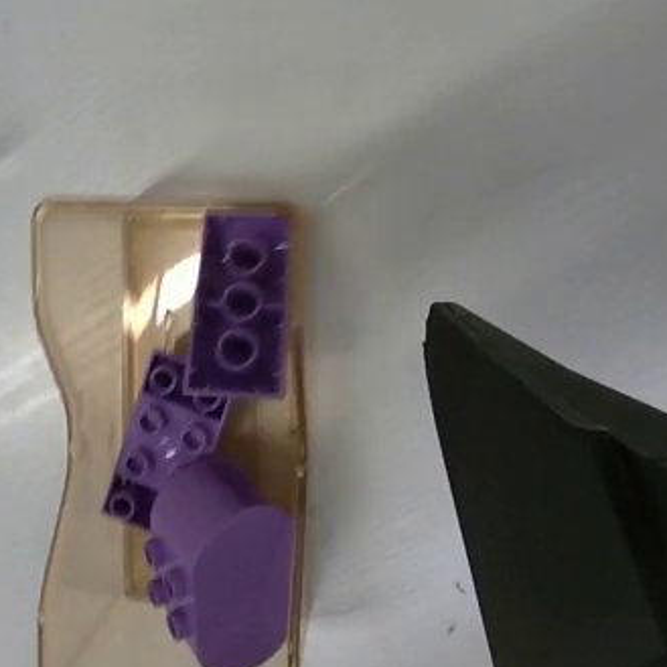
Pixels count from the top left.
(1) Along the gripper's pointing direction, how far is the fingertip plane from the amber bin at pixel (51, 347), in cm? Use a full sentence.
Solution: Counting only the direction the gripper points, the amber bin at pixel (51, 347) is ahead of the jaw tips by 7.7 centimeters.
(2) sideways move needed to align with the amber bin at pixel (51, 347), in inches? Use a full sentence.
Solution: Relative to the jaws, the side-to-side position of the amber bin at pixel (51, 347) is 2.4 inches to the left.
